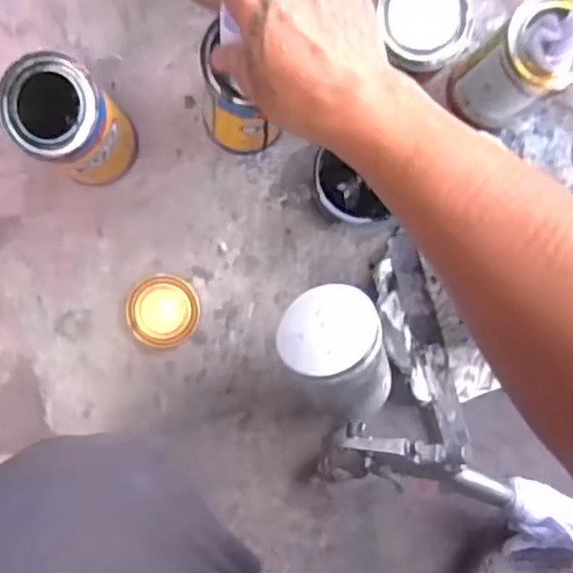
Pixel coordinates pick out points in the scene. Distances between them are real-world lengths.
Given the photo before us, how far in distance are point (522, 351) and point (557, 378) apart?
0.02 meters

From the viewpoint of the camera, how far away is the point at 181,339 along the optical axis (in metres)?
0.58

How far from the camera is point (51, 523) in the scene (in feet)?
1.01

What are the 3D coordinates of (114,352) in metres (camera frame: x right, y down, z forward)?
(-0.159, 0.062, 0.582)

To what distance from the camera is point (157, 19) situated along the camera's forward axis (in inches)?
23.58

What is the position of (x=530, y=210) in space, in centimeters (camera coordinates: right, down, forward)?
(9.9, -3.0, 28.4)

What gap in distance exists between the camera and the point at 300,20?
0.38 m

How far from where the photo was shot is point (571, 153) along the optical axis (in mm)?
637

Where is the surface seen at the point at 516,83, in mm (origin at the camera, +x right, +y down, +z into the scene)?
(169, -149, 525)

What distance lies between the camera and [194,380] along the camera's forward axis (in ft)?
1.93

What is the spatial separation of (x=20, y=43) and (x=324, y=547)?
0.54 m

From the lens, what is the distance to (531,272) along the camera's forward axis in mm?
279

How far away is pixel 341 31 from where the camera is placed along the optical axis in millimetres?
378

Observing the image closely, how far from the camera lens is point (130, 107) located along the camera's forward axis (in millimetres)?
595

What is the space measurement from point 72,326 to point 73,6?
0.28 meters

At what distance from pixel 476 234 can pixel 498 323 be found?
4.0 cm

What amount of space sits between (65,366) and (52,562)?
11.71 inches

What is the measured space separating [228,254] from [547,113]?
0.32 metres
